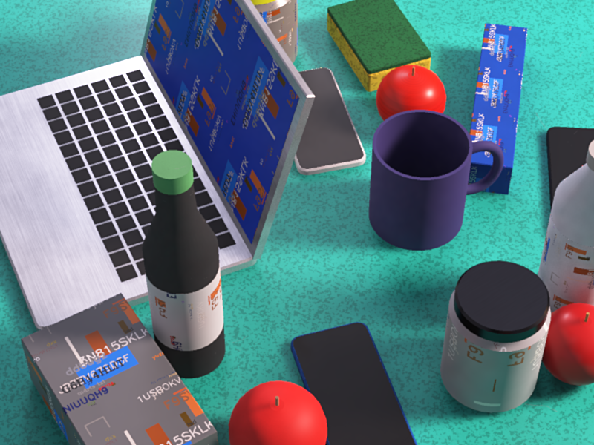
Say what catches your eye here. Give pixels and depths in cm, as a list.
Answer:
- mug [421, 200]: 117.6 cm
- sponge [376, 38]: 138.0 cm

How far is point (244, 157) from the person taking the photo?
1198mm

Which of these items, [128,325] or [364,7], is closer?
[128,325]

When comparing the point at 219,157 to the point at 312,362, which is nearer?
the point at 312,362

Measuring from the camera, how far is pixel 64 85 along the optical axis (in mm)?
1361

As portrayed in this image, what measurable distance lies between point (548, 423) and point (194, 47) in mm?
484

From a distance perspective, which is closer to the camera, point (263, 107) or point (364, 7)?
point (263, 107)

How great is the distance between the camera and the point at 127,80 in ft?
4.481

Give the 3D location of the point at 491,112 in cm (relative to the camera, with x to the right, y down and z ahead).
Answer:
(19.0, -10.8, 129.5)

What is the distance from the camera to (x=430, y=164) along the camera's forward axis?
4.137 ft

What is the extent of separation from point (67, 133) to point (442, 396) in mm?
464

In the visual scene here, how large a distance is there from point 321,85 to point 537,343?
0.430 metres

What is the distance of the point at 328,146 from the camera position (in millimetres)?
1306

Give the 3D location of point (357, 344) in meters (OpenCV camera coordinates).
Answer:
(0.052, 0.105, 1.145)

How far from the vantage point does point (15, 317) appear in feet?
3.858

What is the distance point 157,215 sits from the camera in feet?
3.318

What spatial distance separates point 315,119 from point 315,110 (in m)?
0.013

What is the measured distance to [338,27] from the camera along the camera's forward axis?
1.396 metres
